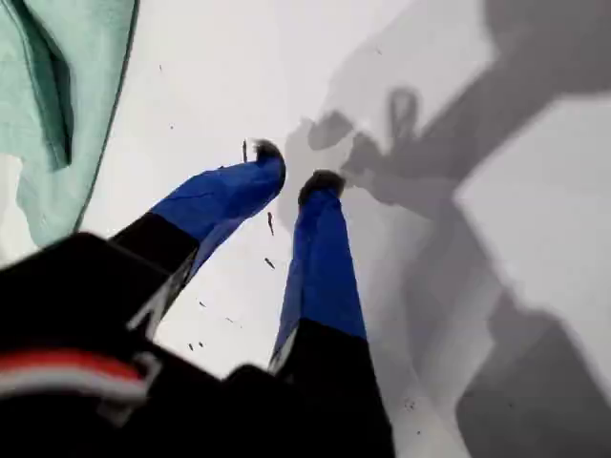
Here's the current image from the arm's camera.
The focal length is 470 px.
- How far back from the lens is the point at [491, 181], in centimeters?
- It's about 14.5 cm away.
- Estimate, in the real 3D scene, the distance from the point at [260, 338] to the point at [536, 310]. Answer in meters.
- About 0.134 m.
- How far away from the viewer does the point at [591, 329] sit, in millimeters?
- Somewhere near 138 mm.
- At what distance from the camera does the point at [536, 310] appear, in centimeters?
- 14.6 cm.
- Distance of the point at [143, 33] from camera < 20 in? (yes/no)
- yes
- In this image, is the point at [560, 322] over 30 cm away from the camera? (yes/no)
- no
